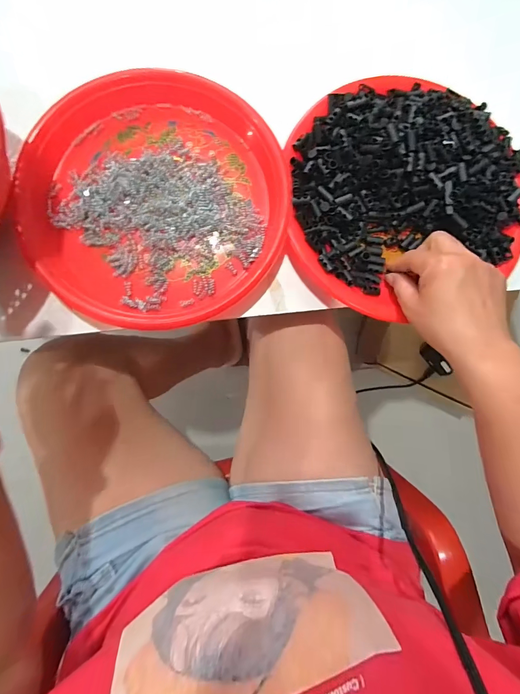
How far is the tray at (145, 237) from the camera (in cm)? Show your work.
Edge pixels: (14, 199), (290, 199)
Physical span ~ 27.5 cm
Span in the image = 290 - 14 = 276 px
Focal length ~ 340 px
Distance = focal length * physical span / span in the image = 340 * 27.5 / 276 = 33.9 cm
